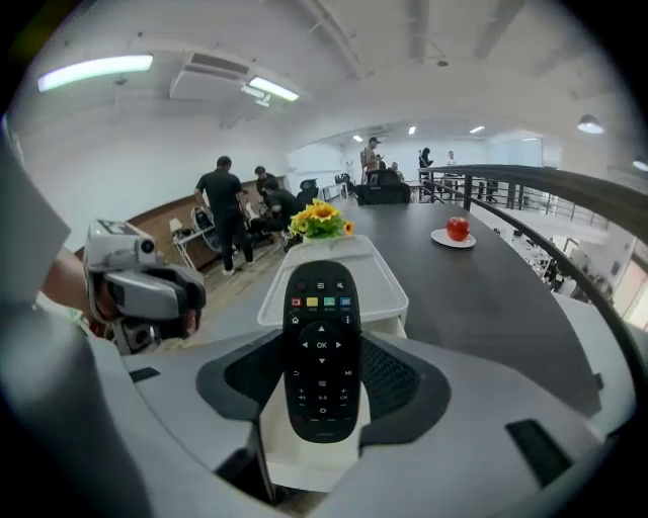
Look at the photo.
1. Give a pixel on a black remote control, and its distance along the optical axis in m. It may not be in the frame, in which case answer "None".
(322, 343), 0.089 meters
